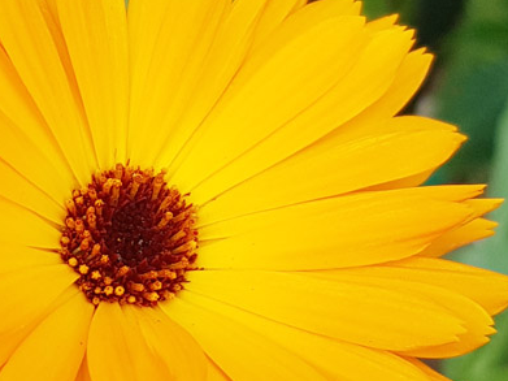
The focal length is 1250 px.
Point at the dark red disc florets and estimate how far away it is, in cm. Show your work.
Position in the image: (129, 237)
Edge pixels: (96, 173), (161, 299)
Span in pixels = √((161 − 96)² + (299 − 173)²) = 142 px
Actual span ≈ 1.4 cm
Distance = focal length × actual span ÷ span in pixels = 1250 × 1.4 ÷ 142 = 12.3 cm
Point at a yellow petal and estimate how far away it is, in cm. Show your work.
Position in the image: (335, 232)
Edge pixels: (198, 252), (470, 211)
Span in pixels = √((470 − 198)² + (252 − 211)²) = 275 px
Actual span ≈ 2.4 cm
Distance = focal length × actual span ÷ span in pixels = 1250 × 2.4 ÷ 275 = 10.9 cm
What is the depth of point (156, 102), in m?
0.120
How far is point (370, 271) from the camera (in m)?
0.108
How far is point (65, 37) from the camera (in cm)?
11.0
